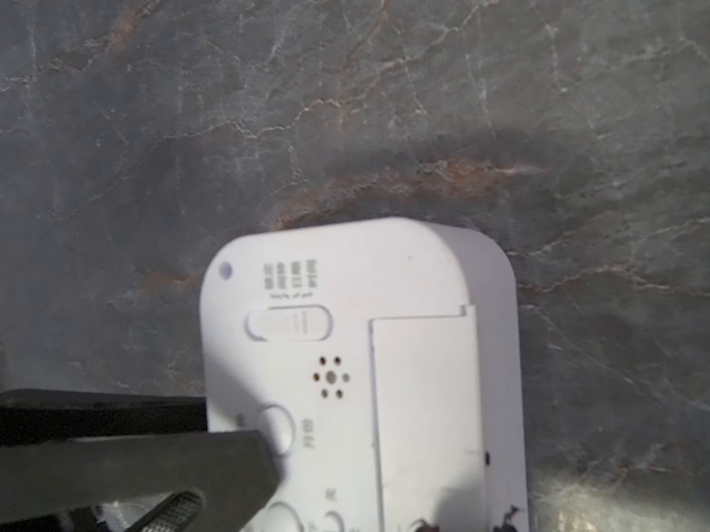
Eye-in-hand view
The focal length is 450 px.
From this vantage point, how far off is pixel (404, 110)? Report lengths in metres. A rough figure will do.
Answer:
0.15 metres
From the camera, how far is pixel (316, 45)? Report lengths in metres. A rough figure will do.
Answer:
0.17 metres
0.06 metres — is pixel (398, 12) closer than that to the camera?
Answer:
no
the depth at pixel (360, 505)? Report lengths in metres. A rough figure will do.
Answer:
0.10 metres
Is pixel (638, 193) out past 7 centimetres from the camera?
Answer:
yes
